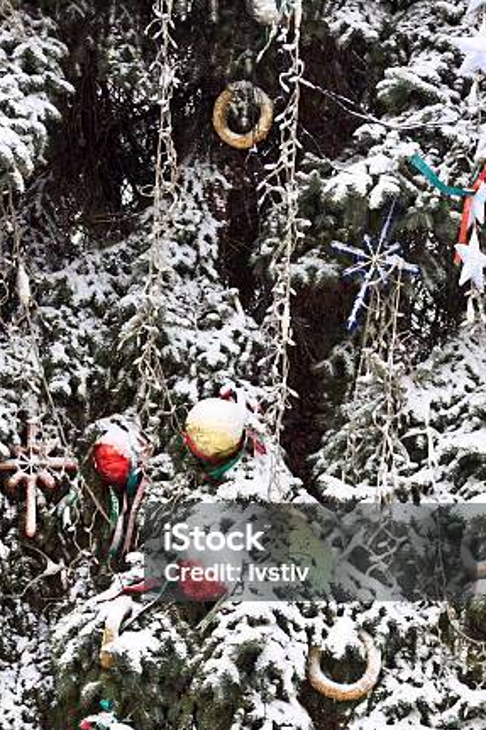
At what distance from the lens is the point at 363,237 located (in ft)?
7.58

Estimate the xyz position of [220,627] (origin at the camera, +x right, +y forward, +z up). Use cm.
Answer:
(-4, 204, -45)

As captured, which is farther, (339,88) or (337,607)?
(339,88)

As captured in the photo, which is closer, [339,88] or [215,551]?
[215,551]

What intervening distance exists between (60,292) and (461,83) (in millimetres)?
904

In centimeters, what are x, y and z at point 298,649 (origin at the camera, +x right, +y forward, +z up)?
(10, 206, -49)

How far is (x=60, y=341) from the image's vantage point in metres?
2.42

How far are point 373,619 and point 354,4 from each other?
4.03 feet

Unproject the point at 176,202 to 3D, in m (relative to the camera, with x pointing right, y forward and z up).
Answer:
(-0.13, 2.42, 0.33)

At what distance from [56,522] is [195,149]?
0.86 meters

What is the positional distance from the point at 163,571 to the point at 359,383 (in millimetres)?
515

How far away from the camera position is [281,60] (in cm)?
252

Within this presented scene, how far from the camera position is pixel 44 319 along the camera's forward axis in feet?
7.96

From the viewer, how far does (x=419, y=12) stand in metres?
2.40

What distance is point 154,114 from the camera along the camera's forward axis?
2.75m

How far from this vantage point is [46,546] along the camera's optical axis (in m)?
2.39

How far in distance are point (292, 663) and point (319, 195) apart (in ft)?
2.98

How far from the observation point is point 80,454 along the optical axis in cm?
240

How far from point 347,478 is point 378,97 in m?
0.73

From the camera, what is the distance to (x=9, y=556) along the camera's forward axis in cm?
232
